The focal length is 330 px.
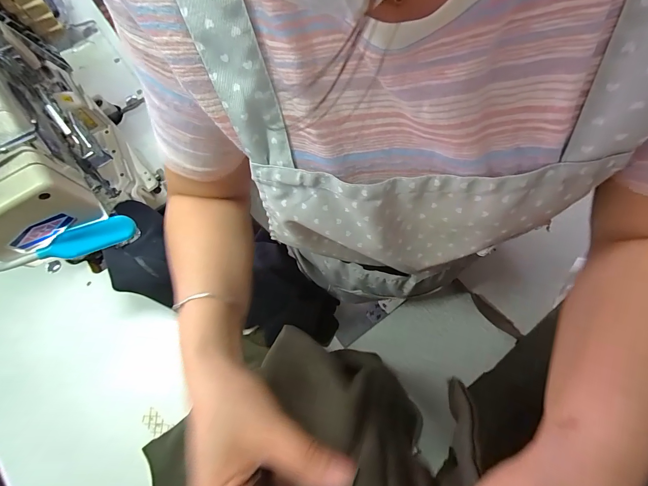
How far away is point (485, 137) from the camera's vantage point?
184mm

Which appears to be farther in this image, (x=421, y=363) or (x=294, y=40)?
(x=421, y=363)

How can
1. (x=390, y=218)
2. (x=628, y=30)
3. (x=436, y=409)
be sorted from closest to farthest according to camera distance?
(x=628, y=30)
(x=390, y=218)
(x=436, y=409)

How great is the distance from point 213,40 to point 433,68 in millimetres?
119

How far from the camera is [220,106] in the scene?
204 mm

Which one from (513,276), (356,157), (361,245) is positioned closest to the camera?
(356,157)

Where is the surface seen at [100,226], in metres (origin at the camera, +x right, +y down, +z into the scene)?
(-0.233, -0.017, 0.340)

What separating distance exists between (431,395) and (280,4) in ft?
1.821

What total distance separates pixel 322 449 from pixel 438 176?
0.578ft

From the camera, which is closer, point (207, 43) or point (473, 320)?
point (207, 43)

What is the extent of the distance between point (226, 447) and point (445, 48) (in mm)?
238

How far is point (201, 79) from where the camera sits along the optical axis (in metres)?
0.193

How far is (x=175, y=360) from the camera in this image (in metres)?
0.721

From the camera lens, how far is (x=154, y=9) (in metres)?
0.172

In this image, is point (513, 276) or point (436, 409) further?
point (513, 276)

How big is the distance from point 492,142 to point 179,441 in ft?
1.871

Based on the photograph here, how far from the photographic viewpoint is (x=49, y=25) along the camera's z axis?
0.462 meters

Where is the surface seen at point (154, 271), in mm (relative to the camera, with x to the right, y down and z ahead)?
(-255, 43, 491)

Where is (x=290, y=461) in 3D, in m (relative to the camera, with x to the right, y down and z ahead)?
(-0.018, 0.120, 0.179)

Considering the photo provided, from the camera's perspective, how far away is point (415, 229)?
256mm

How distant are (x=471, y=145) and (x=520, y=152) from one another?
0.029 m

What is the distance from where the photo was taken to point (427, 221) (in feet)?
0.808

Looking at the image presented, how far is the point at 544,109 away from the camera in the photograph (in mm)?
169
